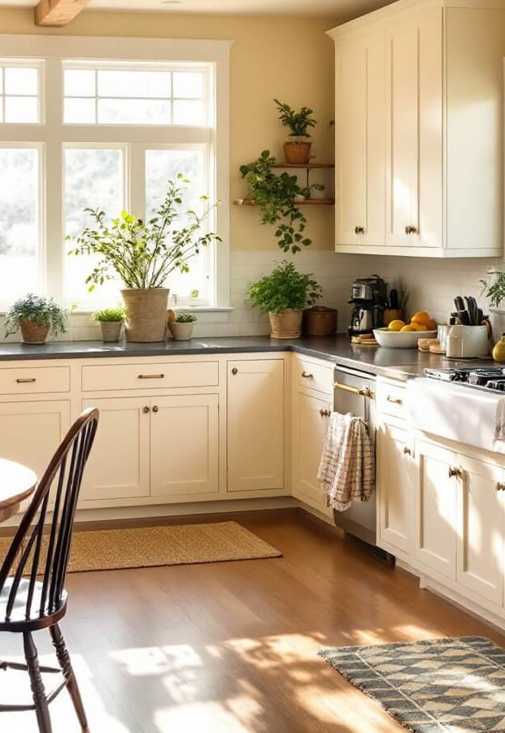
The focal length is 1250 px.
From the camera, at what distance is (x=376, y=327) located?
21.9ft

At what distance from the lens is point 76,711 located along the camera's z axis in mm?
3844

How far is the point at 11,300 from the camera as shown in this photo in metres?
6.85

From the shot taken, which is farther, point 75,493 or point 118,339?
point 118,339

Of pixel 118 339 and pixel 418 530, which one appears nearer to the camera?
pixel 418 530

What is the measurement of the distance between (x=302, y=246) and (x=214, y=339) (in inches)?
31.2

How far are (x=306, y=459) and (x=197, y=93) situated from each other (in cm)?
222

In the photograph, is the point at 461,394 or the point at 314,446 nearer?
the point at 461,394

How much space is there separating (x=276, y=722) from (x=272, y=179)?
3843mm

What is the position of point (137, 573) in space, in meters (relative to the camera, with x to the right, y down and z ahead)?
(-0.51, 0.91, 5.55)

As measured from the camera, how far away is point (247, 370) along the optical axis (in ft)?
21.6

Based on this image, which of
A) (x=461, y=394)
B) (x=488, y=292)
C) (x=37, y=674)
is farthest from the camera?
(x=488, y=292)

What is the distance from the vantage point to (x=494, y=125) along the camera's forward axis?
563cm

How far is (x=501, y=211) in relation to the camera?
568 centimetres

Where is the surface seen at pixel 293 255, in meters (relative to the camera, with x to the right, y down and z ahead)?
(0.24, -0.65, 7.26)

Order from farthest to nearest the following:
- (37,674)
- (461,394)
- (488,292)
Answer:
(488,292) > (461,394) > (37,674)

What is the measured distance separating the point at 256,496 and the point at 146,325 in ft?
3.58

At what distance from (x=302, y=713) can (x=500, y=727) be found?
60 centimetres

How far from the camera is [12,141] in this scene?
22.3ft

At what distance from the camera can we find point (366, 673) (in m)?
4.24

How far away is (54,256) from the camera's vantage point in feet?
22.5

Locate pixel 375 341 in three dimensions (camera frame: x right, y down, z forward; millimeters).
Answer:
(636, -129, 6459)

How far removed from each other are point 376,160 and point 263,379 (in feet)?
4.25
